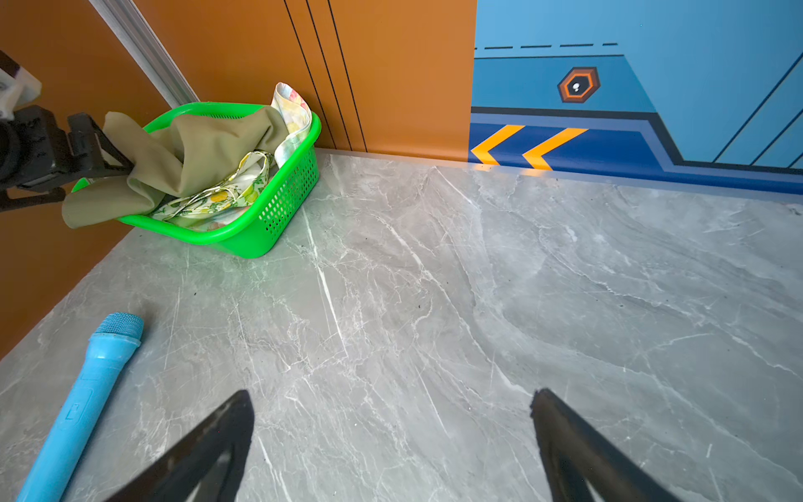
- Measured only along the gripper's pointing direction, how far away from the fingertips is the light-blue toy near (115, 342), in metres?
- The light-blue toy near (115, 342): 0.192 m.
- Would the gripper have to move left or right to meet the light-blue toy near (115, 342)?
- Left, I think.
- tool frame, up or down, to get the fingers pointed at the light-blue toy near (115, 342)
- Go down.
